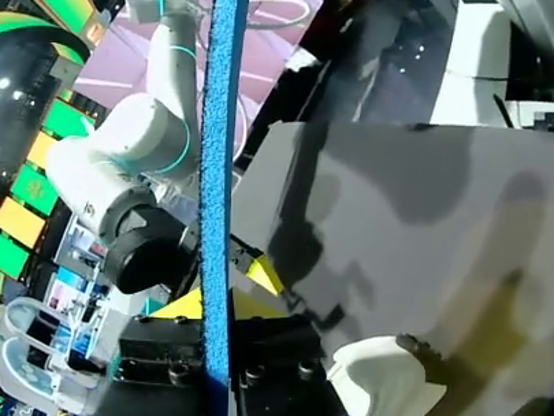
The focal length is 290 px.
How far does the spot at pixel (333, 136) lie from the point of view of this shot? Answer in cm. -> 61
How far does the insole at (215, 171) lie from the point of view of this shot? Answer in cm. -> 7
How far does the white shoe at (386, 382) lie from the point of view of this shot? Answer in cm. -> 18
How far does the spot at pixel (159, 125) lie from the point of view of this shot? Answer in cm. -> 37
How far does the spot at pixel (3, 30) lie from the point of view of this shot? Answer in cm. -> 246
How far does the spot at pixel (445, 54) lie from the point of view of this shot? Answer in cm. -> 139
